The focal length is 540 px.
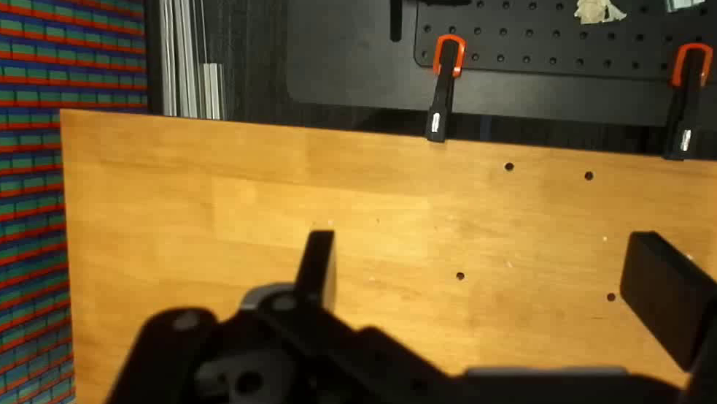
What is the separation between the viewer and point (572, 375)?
94 millimetres

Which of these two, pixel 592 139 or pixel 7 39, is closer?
pixel 592 139

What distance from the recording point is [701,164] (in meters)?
0.507

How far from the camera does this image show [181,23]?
135.9 centimetres

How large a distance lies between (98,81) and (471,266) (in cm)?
97.1

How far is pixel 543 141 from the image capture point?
1.930 ft

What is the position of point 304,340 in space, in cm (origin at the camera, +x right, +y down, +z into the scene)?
(-1.0, 2.6, 10.1)

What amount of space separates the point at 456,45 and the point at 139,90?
102.2cm

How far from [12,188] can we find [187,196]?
541 mm

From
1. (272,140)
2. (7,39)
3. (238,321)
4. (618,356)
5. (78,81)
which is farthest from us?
(78,81)

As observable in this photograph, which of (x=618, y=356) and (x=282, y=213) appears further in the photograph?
(x=282, y=213)

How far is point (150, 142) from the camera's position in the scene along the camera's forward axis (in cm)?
69.3

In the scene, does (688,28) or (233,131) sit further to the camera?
(233,131)

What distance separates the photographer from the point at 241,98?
4.533 feet

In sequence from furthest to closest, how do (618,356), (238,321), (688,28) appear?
(618,356) → (688,28) → (238,321)

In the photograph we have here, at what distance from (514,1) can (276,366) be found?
0.494m

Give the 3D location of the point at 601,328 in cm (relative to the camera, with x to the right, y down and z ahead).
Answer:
(26.0, 13.5, 55.9)

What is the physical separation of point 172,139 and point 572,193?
480mm

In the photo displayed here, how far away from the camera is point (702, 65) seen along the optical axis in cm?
47.0

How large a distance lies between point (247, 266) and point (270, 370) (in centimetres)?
57.6

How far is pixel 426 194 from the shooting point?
595 mm

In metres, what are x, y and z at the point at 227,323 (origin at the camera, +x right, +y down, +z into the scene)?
(-0.028, 0.026, 0.117)

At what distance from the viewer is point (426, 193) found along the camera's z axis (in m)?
0.595
